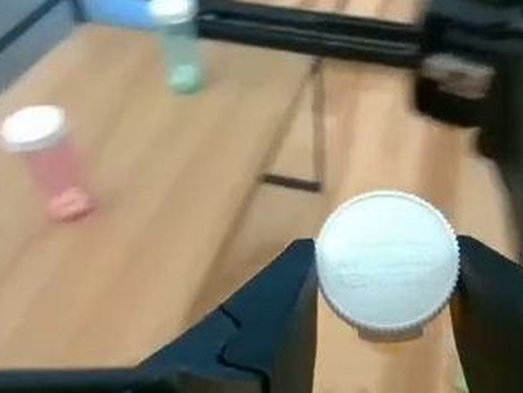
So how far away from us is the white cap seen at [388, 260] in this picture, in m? about 0.099 m
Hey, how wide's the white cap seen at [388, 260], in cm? about 2.7 cm
